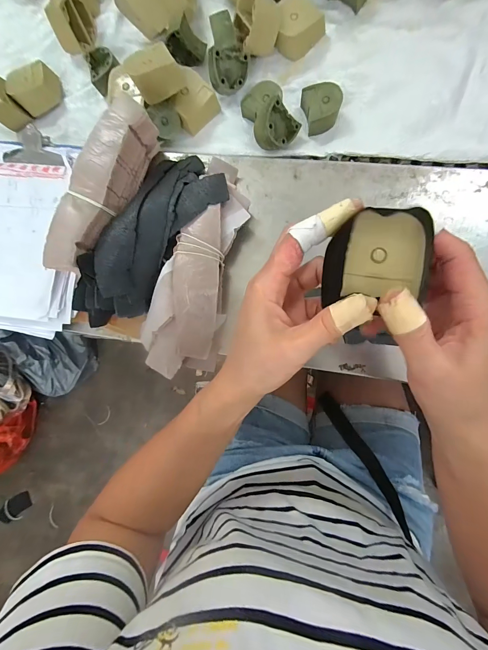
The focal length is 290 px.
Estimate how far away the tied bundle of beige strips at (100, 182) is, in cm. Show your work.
Edge pixels: (141, 105), (50, 269)
Actual span ≈ 20.1 cm
Span in pixels = √((141 - 50)² + (269 - 105)²) = 188 px
Depth = focal length × actual span / span in pixels = 290 × 20.1 / 188 = 31.0 cm
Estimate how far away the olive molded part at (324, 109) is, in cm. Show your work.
Edge pixels: (321, 82), (321, 134)
Actual span ≈ 6.1 cm
Span in pixels = 134 - 82 = 52 px
Depth = focal length × actual span / span in pixels = 290 × 6.1 / 52 = 34.0 cm
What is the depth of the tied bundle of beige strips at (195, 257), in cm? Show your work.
Edge pixels: (222, 160), (171, 379)
Actual span ≈ 24.3 cm
Span in pixels = √((222 - 171)² + (379 - 160)²) = 225 px
Depth = focal length × actual span / span in pixels = 290 × 24.3 / 225 = 31.3 cm
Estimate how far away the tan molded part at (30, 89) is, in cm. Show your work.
Edge pixels: (16, 69), (55, 108)
Actual span ≈ 7.5 cm
Span in pixels = √((55 - 16)² + (108 - 69)²) = 55 px
Depth = focal length × actual span / span in pixels = 290 × 7.5 / 55 = 39.5 cm
